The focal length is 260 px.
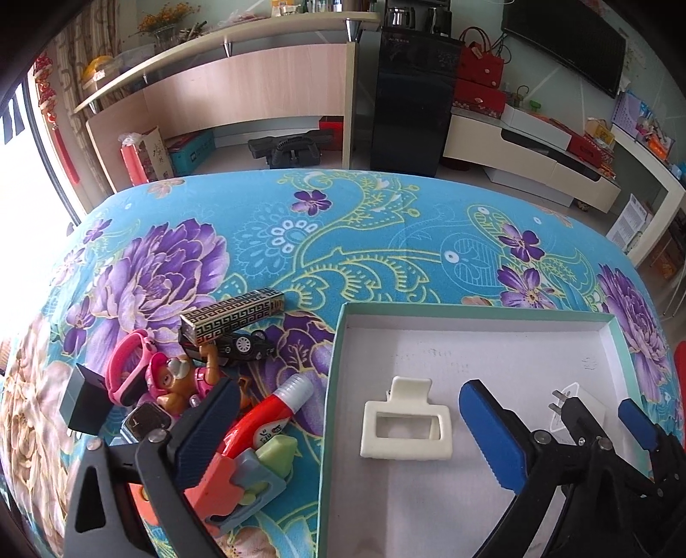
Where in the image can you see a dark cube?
(84, 406)

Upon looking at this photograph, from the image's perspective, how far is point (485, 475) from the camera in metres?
0.131

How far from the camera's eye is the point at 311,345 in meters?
0.190

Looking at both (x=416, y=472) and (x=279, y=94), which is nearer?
(x=416, y=472)

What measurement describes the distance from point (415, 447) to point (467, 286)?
15.3 cm

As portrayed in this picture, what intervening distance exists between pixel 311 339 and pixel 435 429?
0.108 meters

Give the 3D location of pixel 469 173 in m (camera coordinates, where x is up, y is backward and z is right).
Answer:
(0.698, -1.193, 0.655)

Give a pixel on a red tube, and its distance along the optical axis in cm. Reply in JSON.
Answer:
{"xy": [266, 421], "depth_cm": 13.8}

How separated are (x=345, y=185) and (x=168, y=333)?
0.803 feet

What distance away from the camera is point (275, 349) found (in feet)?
0.614

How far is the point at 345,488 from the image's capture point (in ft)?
0.430

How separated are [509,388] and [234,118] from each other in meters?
1.538

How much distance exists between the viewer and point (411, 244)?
0.242m

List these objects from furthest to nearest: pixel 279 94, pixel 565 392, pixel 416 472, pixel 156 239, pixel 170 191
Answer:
pixel 279 94, pixel 170 191, pixel 156 239, pixel 565 392, pixel 416 472

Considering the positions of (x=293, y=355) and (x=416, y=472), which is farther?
(x=293, y=355)

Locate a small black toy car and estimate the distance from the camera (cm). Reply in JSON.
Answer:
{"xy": [245, 346], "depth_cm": 15.8}

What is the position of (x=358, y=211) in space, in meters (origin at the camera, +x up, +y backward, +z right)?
(0.095, -0.263, 0.011)

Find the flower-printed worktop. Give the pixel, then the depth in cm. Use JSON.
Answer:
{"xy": [300, 241], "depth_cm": 24.0}

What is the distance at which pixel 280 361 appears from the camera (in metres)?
0.182

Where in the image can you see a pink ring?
[129, 365]

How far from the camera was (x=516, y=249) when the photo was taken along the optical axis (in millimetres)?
248

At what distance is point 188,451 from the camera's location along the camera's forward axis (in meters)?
0.060

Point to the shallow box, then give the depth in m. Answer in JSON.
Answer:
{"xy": [339, 344], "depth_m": 0.165}
